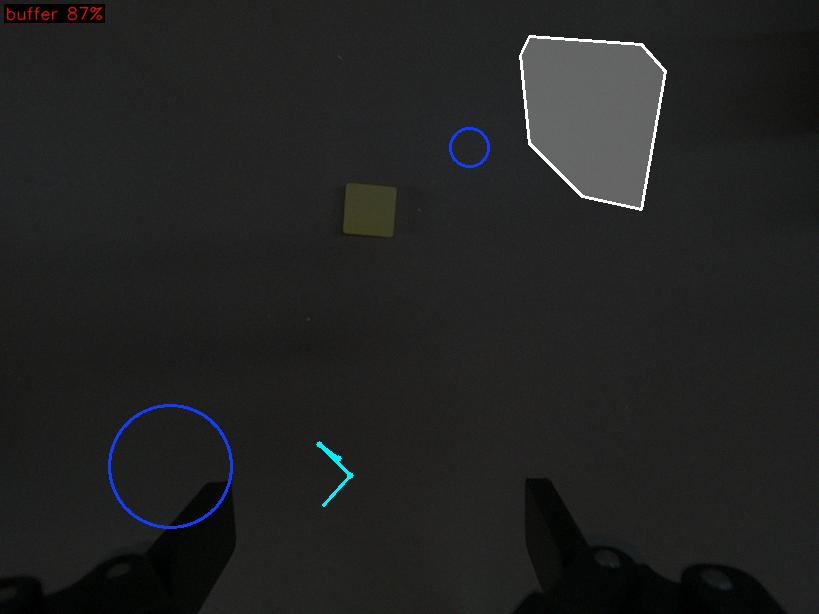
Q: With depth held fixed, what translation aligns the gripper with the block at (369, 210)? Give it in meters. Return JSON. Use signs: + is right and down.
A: {"right_m": -0.028, "down_m": -0.118}
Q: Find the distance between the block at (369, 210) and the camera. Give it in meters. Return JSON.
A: {"result_m": 0.483}
